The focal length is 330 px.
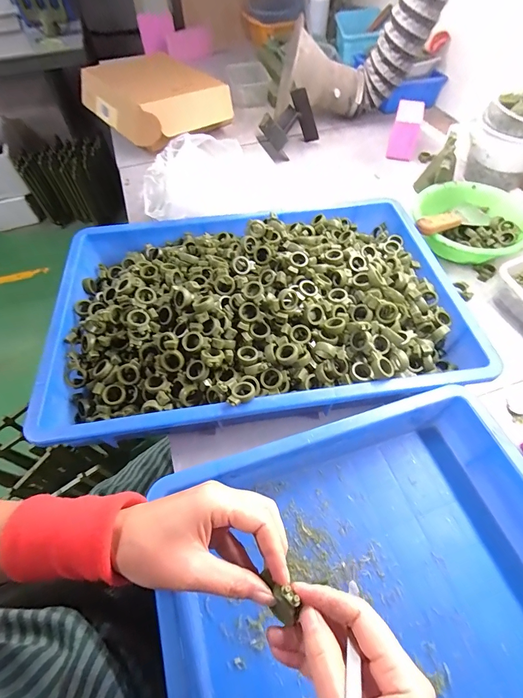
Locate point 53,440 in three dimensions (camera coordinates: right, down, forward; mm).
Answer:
(-227, 99, 365)

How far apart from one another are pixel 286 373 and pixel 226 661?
28.7 centimetres

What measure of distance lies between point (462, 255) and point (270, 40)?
1022mm

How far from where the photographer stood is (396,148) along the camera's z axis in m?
0.798

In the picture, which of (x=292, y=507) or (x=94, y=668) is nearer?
(x=94, y=668)

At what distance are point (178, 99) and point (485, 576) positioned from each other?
3.573 feet

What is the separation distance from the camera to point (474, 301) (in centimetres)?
56.5

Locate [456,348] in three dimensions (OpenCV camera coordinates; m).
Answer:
(0.270, 0.000, 0.463)

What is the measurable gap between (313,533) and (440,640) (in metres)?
0.144

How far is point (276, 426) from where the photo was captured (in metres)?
0.453

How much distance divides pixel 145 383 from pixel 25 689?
0.908 ft

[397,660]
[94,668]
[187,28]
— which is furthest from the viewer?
[187,28]

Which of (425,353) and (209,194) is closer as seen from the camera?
(425,353)

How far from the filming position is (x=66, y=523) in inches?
9.54

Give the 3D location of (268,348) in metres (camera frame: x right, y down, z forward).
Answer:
(0.009, 0.000, 0.417)

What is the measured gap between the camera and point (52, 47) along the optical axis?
58.87 inches

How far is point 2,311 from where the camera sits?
5.424 feet

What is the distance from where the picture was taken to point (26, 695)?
0.257 m

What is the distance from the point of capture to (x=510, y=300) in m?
0.525

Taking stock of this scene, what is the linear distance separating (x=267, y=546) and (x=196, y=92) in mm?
1016

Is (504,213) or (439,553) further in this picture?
(504,213)

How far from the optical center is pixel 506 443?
0.359 meters

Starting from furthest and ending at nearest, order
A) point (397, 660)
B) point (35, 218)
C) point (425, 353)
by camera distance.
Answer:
point (35, 218) → point (425, 353) → point (397, 660)
